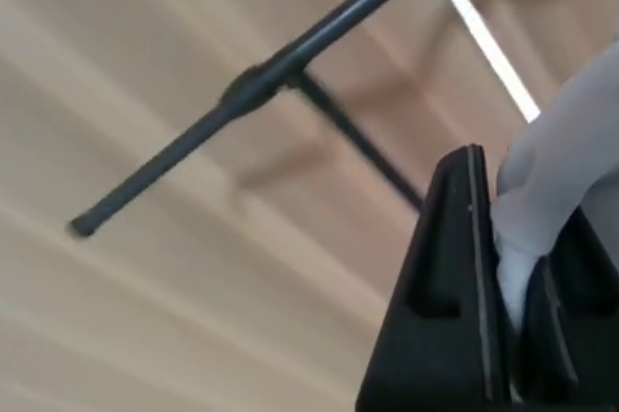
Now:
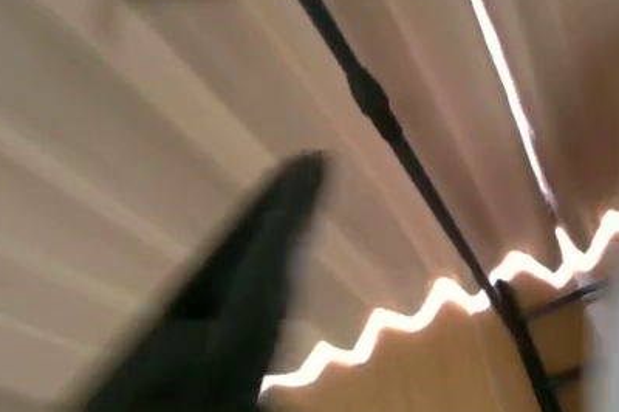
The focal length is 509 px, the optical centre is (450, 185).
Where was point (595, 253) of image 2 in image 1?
out of view
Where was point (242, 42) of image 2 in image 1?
[341, 199]
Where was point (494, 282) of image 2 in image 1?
hidden
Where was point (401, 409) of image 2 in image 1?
out of view
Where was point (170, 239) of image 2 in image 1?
[297, 370]
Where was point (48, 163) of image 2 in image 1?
[198, 320]
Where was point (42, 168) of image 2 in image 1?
[193, 323]
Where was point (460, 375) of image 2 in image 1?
out of view
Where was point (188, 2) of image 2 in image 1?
[295, 177]
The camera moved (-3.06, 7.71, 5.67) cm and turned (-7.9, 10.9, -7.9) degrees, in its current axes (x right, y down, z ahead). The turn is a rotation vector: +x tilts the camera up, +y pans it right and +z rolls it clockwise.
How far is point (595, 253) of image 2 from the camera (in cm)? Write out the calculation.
Match in image 1: out of view, so can't triangulate
Depth ≈ 129.8 cm
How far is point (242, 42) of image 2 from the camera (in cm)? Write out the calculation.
Match in image 1: (341, 199)
Lens distortion: small
Without the rotation = (341, 199) rotated by (7.9, -10.9, 7.9) degrees = (237, 104)
Shift in y = 104 - 42 = 62 px
Pixels from centre = 104 - 185 = -81 px
Depth = (focal length · move down - pixels from centre · move ahead) / shift = (509 · 7.71 - (-81) · 5.67) / 62 = (3924.39 - (-459.27)) / 62 = 4383.66 / 62 = 70.7 cm
